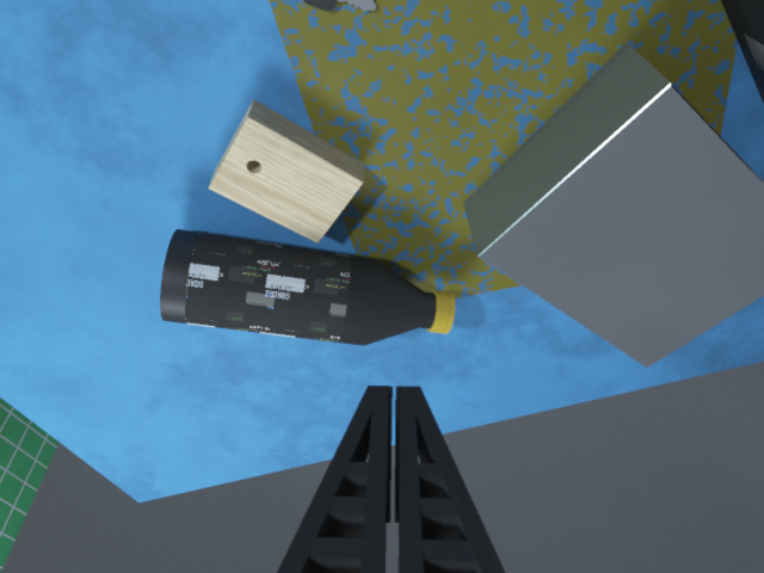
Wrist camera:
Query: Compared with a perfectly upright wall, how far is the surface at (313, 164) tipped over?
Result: About 90°.
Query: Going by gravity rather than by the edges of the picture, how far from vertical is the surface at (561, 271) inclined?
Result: About 90°.
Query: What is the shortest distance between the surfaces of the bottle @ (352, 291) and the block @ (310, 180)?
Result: About 0.008 meters.
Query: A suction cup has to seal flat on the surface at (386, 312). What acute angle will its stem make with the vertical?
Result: About 40°.
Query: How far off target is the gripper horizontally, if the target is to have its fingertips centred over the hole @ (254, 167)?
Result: About 0.095 meters.
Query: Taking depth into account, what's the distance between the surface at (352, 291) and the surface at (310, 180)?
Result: About 0.075 meters.
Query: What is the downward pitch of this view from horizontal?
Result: About 48°.
